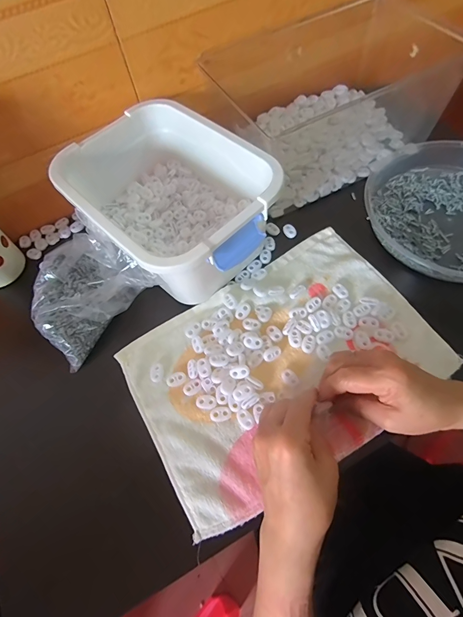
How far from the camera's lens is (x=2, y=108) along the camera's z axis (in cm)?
40.1

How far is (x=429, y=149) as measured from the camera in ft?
1.689

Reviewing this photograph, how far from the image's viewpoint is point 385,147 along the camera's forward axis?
0.530 m

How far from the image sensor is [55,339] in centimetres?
40.0

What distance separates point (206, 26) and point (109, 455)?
59.7 cm

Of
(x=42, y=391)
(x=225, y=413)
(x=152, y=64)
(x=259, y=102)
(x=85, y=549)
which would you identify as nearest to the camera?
(x=225, y=413)

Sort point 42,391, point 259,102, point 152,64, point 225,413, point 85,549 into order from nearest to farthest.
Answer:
1. point 225,413
2. point 85,549
3. point 152,64
4. point 42,391
5. point 259,102

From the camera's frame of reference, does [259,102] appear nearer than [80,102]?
No

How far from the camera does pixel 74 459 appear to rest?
46.0 cm

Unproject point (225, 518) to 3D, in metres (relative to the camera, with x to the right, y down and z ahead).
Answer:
(-0.005, 0.199, 0.317)

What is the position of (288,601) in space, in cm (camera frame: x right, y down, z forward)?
(4.5, 23.1, 26.2)

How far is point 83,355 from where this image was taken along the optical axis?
0.409 metres

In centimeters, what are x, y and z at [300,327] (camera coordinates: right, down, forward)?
(8.2, 2.2, 39.8)

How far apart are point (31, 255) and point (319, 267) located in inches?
16.47

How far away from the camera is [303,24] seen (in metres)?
0.492

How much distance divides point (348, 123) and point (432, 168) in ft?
0.482

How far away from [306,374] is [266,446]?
0.371 feet

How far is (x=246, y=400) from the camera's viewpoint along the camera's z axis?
0.361 m

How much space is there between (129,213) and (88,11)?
0.216 m

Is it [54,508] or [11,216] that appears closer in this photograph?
[54,508]

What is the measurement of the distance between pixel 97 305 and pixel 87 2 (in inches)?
12.80

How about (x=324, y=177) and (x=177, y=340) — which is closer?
(x=177, y=340)

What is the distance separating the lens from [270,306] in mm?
420
